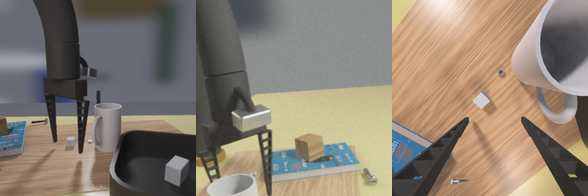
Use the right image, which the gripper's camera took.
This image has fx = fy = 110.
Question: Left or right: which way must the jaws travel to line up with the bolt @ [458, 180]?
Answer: Left, judging by the image.

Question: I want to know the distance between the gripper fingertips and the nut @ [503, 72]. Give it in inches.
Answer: 3 in.

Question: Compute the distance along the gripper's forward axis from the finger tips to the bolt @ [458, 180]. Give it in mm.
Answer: 7 mm in the pointing direction.

